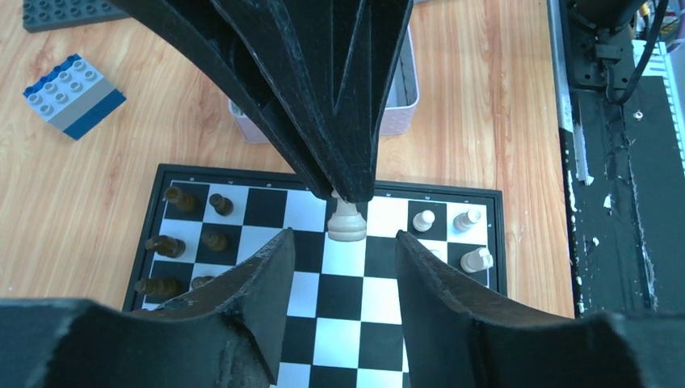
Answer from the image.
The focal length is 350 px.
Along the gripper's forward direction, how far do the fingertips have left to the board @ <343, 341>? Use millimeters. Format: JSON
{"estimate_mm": 5}
